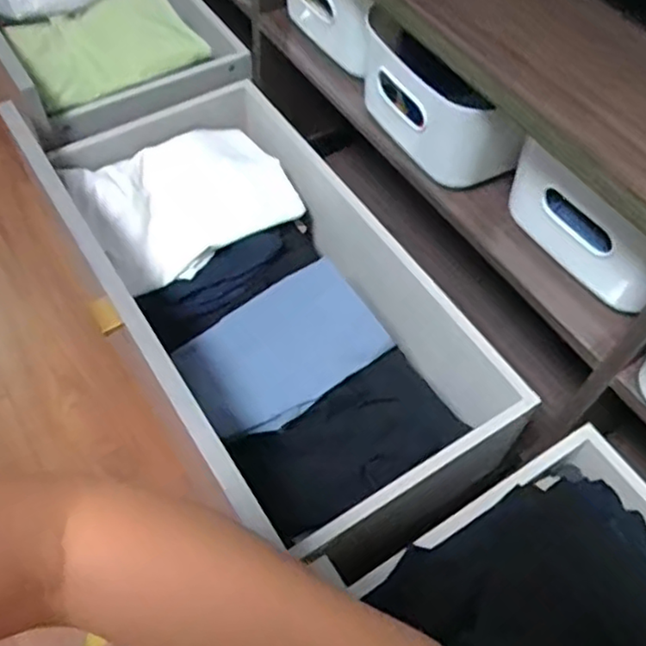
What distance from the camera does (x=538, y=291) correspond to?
747 mm

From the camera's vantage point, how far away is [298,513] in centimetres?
70.7

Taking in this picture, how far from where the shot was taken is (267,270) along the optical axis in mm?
877

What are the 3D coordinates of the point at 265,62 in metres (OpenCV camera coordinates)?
(-0.087, -0.398, 1.024)

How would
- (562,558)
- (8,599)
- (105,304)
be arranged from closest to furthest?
(8,599)
(562,558)
(105,304)

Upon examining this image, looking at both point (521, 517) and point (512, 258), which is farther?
point (512, 258)

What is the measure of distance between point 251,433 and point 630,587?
15.41 inches

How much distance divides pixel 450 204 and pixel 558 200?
0.490ft

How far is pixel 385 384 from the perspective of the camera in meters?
0.765

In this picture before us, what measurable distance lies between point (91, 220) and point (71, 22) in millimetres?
325

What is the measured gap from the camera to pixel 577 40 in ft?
1.883

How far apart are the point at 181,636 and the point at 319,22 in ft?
2.641

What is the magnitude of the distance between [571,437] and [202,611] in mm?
496

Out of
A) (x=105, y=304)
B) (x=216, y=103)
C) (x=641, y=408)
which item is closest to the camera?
(x=641, y=408)

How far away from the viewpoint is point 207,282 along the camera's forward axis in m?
0.858

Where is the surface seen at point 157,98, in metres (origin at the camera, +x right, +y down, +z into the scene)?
(-0.236, -0.320, 0.956)

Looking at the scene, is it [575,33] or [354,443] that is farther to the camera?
[354,443]

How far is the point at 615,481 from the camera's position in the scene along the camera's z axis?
660 millimetres

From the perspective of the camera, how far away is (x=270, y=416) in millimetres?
744

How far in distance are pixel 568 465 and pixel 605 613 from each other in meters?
0.197

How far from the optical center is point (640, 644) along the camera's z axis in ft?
1.599

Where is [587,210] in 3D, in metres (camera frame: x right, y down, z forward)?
(0.237, -0.101, 0.601)

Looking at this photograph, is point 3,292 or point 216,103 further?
point 3,292
